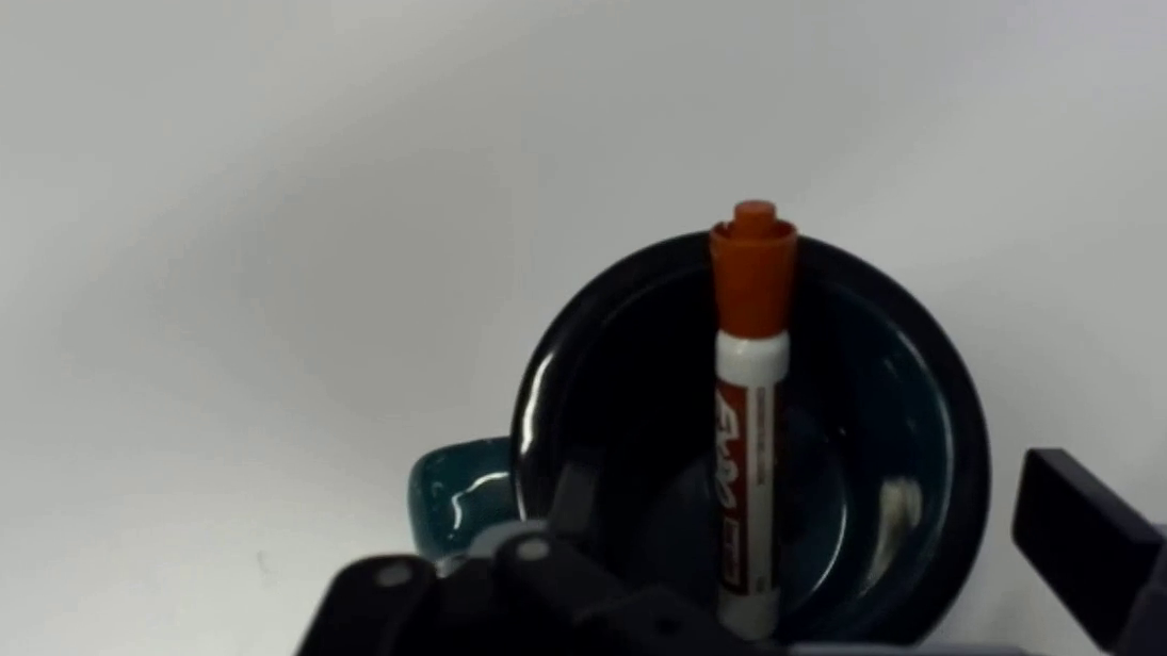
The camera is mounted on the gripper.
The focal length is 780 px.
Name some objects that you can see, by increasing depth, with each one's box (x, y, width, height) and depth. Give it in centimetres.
orange Expo marker: [710, 201, 88, 439]; 15.8 cm
dark teal mug: [409, 232, 581, 411]; 18.6 cm

